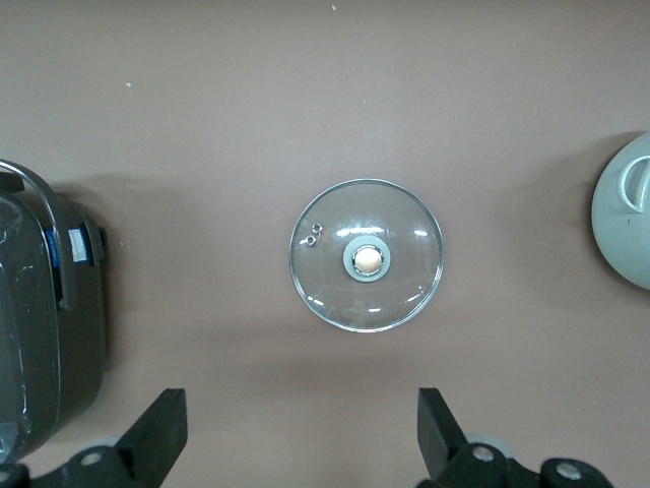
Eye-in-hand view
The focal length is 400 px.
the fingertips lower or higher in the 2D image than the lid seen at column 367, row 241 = Lower.
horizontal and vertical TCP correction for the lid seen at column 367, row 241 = Right 6.9 cm / up 3.4 cm.
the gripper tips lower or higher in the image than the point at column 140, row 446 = Higher.
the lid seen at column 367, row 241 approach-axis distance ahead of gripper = 44.1 cm.
